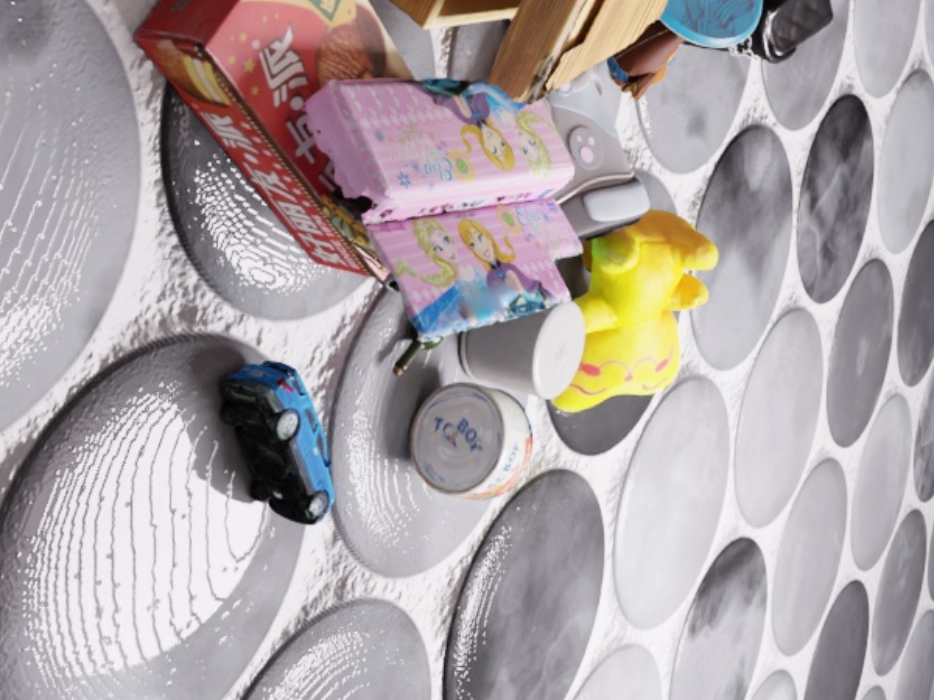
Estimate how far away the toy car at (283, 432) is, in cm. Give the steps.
Edges: (250, 363), (313, 523)
True span ≈ 11.1 cm
Span in pixels = √((313 - 250)² + (523 - 363)²) = 172 px
Focal length ≈ 1430 px
Distance = focal length · true span / span in pixels = 1430 · 11.1 / 172 = 92.3 cm
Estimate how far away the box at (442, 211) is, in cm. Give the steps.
Edges: (331, 165), (574, 167)
True span ≈ 15.2 cm
Span in pixels = √((574 - 331)² + (167 - 165)²) = 243 px
Distance = focal length · true span / span in pixels = 1430 · 15.2 / 243 = 89.4 cm
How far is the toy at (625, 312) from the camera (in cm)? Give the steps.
Edges: (661, 210), (620, 396)
True span ≈ 16.3 cm
Span in pixels = √((661 - 620)² + (396 - 210)²) = 190 px
Distance = focal length · true span / span in pixels = 1430 · 16.3 / 190 = 122.7 cm
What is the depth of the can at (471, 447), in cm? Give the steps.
Edges: (409, 440), (534, 440)
True span ≈ 9.4 cm
Span in pixels = 534 - 409 = 125 px
Distance = focal length · true span / span in pixels = 1430 · 9.4 / 125 = 107.5 cm
